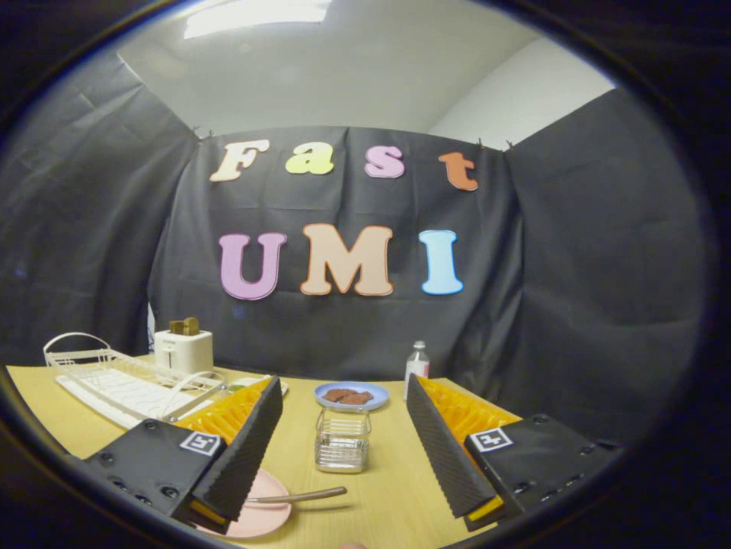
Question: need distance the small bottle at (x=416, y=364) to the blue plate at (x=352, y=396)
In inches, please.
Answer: about 7.8 inches

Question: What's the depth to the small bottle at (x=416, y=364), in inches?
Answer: about 23.6 inches

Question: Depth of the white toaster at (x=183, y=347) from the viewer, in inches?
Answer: about 18.7 inches

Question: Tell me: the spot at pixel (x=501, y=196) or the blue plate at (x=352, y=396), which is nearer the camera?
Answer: the blue plate at (x=352, y=396)

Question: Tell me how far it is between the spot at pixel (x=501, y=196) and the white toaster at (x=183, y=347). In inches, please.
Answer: about 57.2 inches

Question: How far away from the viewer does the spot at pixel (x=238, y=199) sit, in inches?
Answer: about 40.3 inches

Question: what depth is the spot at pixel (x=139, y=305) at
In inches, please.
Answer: about 32.3 inches

